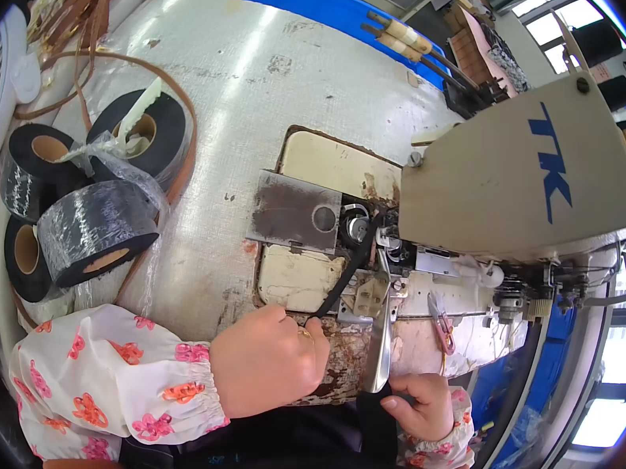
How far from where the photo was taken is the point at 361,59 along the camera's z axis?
0.912ft

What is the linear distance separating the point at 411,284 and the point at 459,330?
0.500 ft

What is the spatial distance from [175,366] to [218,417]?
42 millimetres

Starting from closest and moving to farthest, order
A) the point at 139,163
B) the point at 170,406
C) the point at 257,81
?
the point at 170,406 → the point at 139,163 → the point at 257,81

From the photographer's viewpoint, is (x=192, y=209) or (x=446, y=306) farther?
(x=446, y=306)

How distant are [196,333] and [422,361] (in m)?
0.274

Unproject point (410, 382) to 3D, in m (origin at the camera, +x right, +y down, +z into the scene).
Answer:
(0.090, 0.137, 0.181)

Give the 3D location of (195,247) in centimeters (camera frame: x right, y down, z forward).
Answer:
(-9.8, 1.1, 18.7)

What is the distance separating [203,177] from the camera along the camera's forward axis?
193mm

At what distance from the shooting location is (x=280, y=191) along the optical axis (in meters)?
0.216

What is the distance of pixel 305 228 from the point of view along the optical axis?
0.223 m

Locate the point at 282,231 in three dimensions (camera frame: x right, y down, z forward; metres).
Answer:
(-0.027, -0.002, 0.214)

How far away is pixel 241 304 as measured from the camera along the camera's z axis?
0.198 meters

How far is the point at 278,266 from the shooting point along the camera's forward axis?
211 mm

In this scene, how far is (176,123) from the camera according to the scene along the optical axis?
0.149 meters

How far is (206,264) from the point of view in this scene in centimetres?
19.0

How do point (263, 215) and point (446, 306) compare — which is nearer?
point (263, 215)

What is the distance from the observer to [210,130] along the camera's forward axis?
0.197 metres

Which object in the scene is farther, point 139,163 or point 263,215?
point 263,215

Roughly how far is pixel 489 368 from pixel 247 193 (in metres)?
1.956

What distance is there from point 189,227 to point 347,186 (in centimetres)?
15.8

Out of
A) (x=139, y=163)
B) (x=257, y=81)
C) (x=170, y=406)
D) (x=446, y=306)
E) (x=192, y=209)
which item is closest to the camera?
(x=170, y=406)

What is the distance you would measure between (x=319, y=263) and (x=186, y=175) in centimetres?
14.2
